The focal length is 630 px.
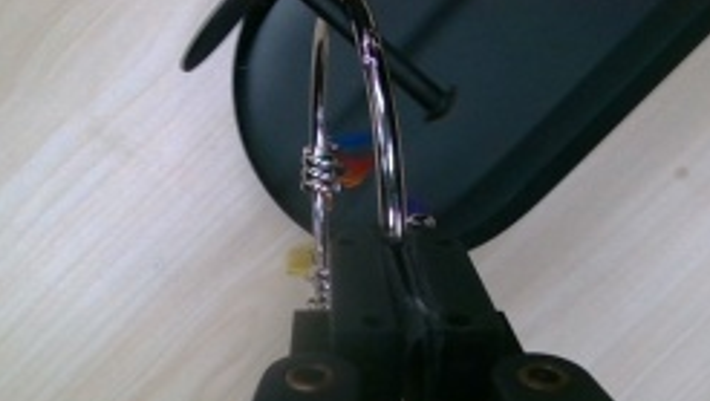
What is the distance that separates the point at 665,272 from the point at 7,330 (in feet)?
1.08

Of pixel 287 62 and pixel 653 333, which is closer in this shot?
pixel 287 62

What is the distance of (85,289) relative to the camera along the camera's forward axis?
0.970 feet

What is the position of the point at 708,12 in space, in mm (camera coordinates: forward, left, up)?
(307, -167, 89)

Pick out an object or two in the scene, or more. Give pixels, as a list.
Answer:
- silver metal key ring (356,108)

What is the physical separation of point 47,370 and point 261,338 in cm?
10.6

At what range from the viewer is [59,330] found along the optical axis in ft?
0.97

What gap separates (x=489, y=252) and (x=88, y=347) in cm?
20.3

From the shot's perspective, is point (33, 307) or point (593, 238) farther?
point (593, 238)

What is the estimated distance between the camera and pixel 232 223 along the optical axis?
298 mm

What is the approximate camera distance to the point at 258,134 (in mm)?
295

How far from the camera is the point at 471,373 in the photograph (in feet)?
0.26

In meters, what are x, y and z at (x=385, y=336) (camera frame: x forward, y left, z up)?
(0.081, -0.004, -0.018)

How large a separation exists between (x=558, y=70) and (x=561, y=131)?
0.094 ft

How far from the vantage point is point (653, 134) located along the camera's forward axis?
12.31 inches

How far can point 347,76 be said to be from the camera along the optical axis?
295 millimetres

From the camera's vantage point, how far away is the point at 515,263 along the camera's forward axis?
314 mm

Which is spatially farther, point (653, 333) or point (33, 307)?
point (653, 333)
